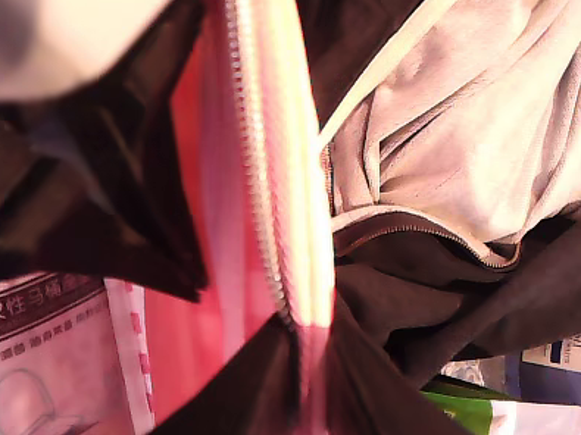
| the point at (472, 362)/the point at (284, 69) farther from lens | point at (472, 362) |
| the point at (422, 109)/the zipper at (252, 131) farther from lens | point at (422, 109) |
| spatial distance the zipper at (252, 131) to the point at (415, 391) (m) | 0.06 |
